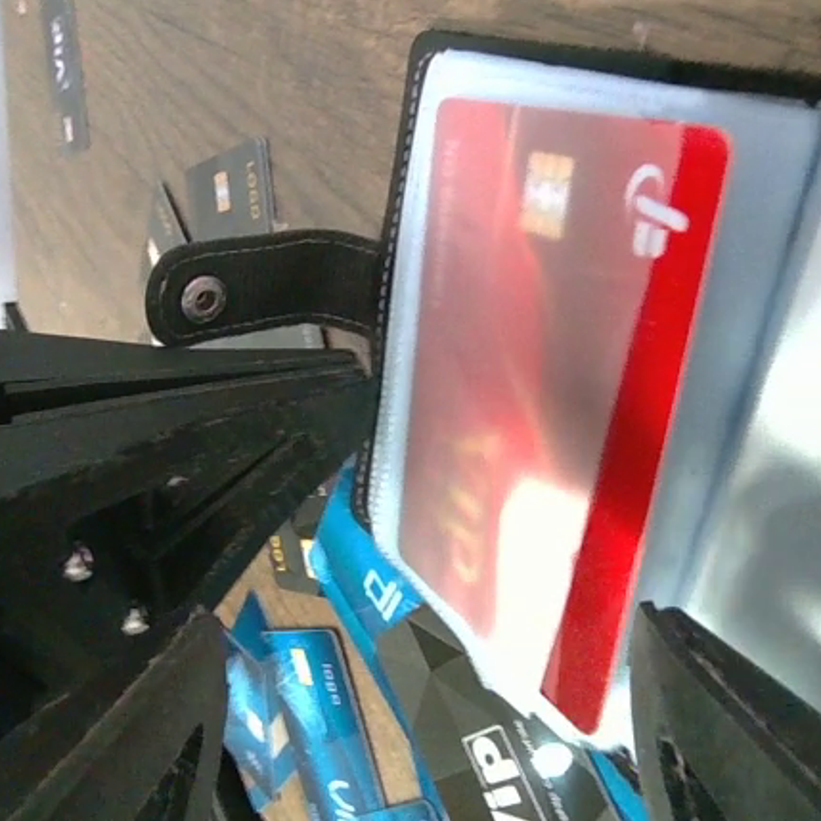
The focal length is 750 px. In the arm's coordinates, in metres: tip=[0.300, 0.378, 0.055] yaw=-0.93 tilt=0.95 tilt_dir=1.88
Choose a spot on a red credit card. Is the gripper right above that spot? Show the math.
Red credit card: pixel (569, 219)
Where the gripper would land: (563, 598)
Error right in the picture ≈ 0.001 m
Error up in the picture ≈ 0.054 m
Picture right, in the arm's axes = (cos(yaw), sin(yaw)) = (cos(-0.93), sin(-0.93)) = (0.598, -0.802)
Picture up, in the arm's axes = (-sin(yaw), cos(yaw)) = (0.802, 0.598)
Move = error right × picture right + error up × picture up = 0.001 × (0.598, -0.802) + 0.054 × (0.802, 0.598) = (0.044, 0.031) m
Target = tip + move = (0.300, 0.378) + (0.044, 0.031) = (0.344, 0.409) m
Distance to move = √(0.044² + 0.031²) = 0.054 m
Lined up (within 0.02 m)? 0.054 ≥ 0.02, so no
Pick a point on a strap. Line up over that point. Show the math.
Strap: pixel (221, 288)
Where the gripper would land: (563, 598)
Error right in the picture ≈ -0.066 m
Error up in the picture ≈ 0.043 m
Picture right, in the arm's axes = (cos(yaw), sin(yaw)) = (cos(-0.93), sin(-0.93)) = (0.598, -0.802)
Picture up, in the arm's axes = (-sin(yaw), cos(yaw)) = (0.802, 0.598)
Move = error right × picture right + error up × picture up = -0.066 × (0.598, -0.802) + 0.043 × (0.802, 0.598) = (-0.005, 0.079) m
Target = tip + move = (0.300, 0.378) + (-0.005, 0.079) = (0.295, 0.457) m
Distance to move = √((-0.005)² + 0.079²) = 0.079 m
Lined up to begin with (within 0.02 m)? 0.079 ≥ 0.02, so no
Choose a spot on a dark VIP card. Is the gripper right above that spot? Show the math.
Dark VIP card: pixel (64, 58)
Where the gripper would land: (563, 598)
Error right in the picture ≈ -0.309 m
Error up in the picture ≈ 0.139 m
Picture right, in the arm's axes = (cos(yaw), sin(yaw)) = (cos(-0.93), sin(-0.93)) = (0.598, -0.802)
Picture up, in the arm's axes = (-sin(yaw), cos(yaw)) = (0.802, 0.598)
Move = error right × picture right + error up × picture up = -0.309 × (0.598, -0.802) + 0.139 × (0.802, 0.598) = (-0.073, 0.331) m
Target = tip + move = (0.300, 0.378) + (-0.073, 0.331) = (0.227, 0.709) m
Distance to move = √((-0.073)² + 0.331²) = 0.339 m
Lined up (within 0.02 m)? 0.339 ≥ 0.02, so no
